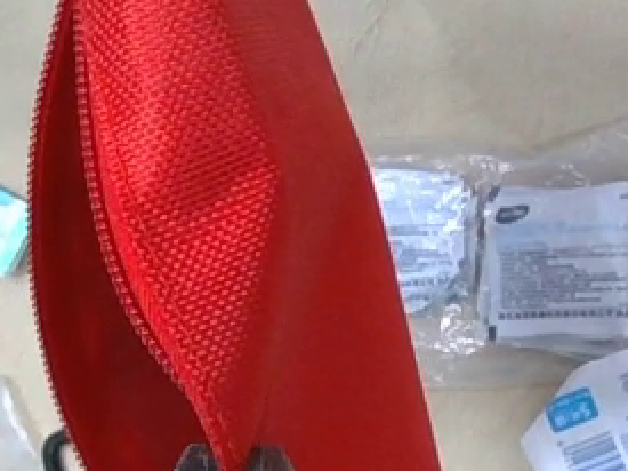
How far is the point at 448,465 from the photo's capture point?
0.348 m

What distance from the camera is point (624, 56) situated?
1.128 feet

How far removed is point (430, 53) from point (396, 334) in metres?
0.194

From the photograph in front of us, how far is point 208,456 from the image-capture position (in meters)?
0.135

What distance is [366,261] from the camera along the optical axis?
0.180 meters

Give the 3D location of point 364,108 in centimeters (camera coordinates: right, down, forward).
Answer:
(1.7, -4.5, 37.0)

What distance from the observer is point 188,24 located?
5.24 inches

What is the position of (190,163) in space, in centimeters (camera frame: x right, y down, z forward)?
(-1.6, -0.9, 13.2)

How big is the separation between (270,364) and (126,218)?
0.093 ft

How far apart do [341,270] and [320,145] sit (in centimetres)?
2.2

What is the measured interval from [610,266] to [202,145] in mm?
222

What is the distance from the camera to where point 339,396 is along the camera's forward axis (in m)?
0.164

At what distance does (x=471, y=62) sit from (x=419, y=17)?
0.084 feet

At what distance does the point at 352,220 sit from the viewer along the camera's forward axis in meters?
0.173

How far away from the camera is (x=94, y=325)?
0.180m

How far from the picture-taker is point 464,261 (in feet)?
1.135

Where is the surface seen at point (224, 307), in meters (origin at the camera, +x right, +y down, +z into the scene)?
(-0.012, 0.010, 0.130)
